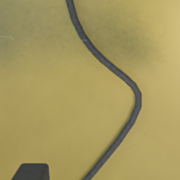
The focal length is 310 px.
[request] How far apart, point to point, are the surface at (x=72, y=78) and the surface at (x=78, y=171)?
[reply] 8.5 cm.
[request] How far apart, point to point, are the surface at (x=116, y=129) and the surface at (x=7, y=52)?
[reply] 10.6 cm.
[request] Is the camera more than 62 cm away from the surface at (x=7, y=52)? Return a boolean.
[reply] False
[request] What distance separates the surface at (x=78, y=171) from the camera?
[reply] 27.8 cm.
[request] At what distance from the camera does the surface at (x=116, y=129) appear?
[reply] 25.9 cm.
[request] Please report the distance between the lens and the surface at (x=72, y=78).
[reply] 24.9 cm.
